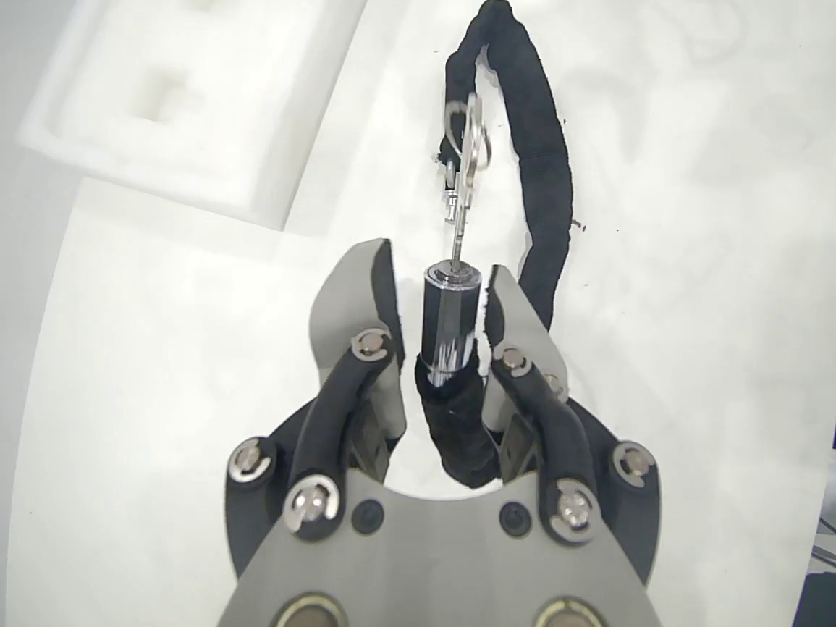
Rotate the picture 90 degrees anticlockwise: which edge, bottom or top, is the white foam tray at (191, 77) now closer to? bottom
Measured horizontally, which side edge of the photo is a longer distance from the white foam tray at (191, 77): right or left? right
